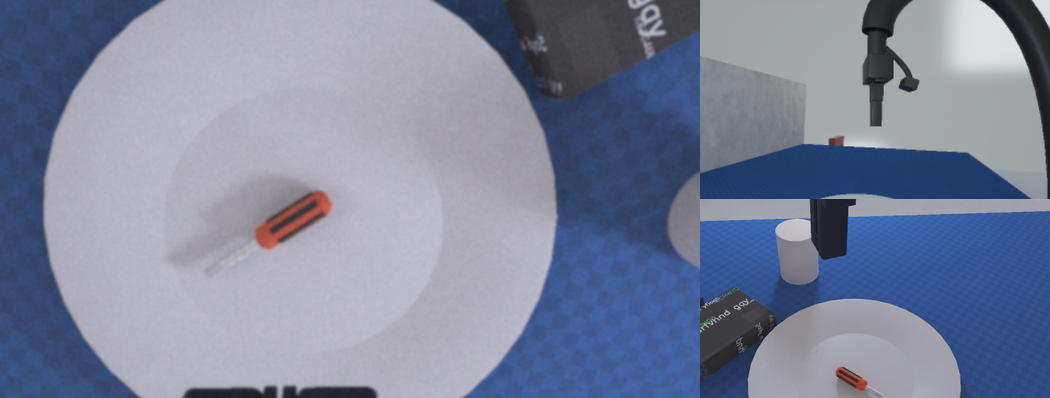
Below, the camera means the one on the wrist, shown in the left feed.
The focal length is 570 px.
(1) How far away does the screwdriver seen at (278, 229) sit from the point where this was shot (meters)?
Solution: 0.292 m
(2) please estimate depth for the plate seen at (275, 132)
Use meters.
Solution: 0.293 m
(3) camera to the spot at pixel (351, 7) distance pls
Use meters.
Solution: 0.268 m
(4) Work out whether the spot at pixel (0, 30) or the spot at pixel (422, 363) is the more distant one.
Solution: the spot at pixel (422, 363)
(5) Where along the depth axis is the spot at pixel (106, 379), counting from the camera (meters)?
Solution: 0.332 m
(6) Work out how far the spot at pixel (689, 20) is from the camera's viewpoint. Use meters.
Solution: 0.264 m
